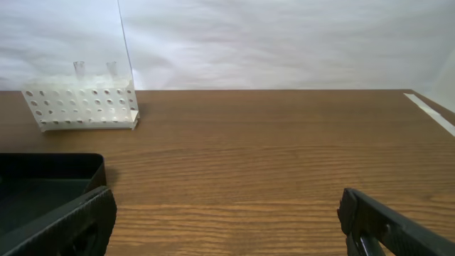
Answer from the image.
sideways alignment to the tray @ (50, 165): left: 0.262 m
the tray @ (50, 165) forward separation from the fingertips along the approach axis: 0.159 m
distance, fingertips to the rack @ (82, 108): 0.436 m
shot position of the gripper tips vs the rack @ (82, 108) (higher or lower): lower
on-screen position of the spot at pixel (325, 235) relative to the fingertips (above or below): below
